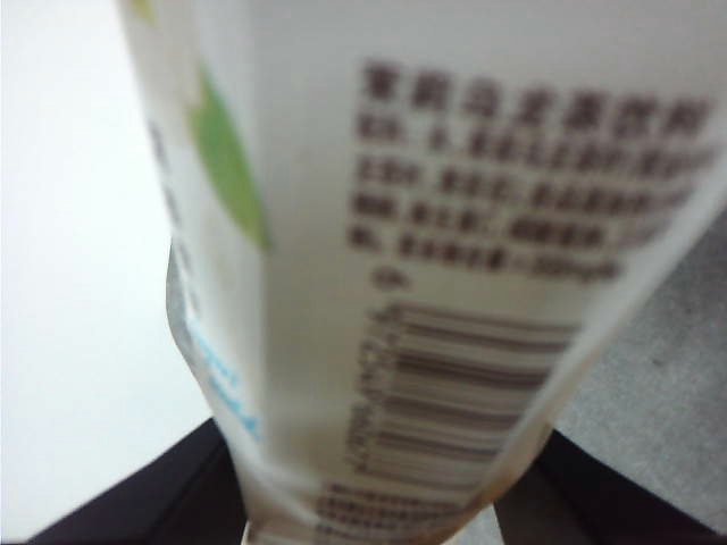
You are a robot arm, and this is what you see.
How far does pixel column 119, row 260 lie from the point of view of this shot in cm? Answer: 59.1
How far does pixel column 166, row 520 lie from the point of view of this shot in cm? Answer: 7.4
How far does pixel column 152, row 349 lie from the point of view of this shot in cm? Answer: 56.0
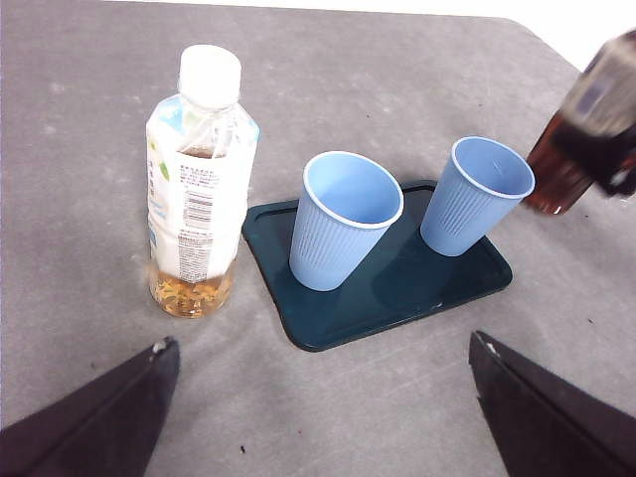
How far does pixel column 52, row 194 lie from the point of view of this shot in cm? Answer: 40.2
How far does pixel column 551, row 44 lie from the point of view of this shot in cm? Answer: 102.2
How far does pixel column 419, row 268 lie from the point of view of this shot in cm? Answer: 46.4
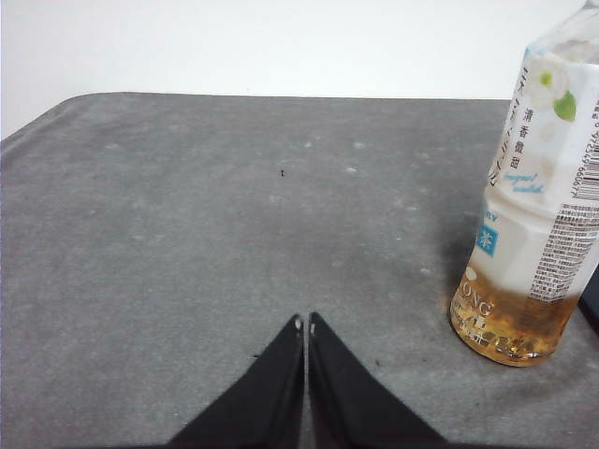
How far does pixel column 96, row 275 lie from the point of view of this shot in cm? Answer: 31.2
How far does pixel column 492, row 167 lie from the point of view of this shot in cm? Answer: 22.9
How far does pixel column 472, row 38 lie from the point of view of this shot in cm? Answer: 62.4
